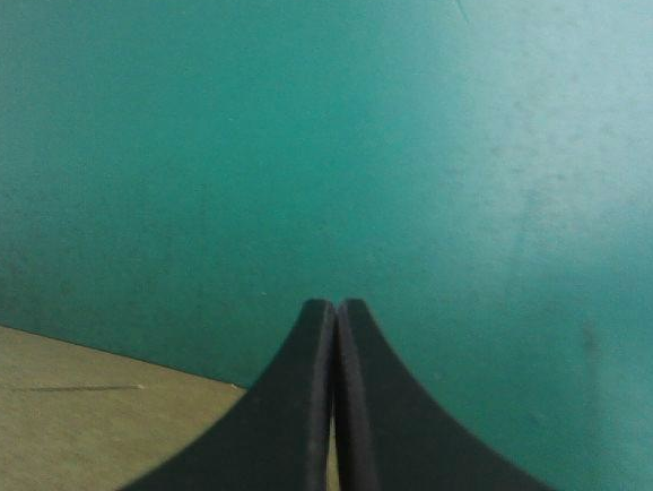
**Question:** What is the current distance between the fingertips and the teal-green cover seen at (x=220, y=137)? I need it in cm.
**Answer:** 19.9 cm.

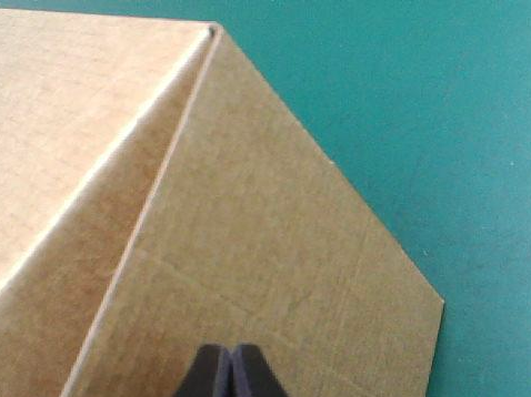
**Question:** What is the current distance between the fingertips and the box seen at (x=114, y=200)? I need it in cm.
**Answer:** 4.8 cm.

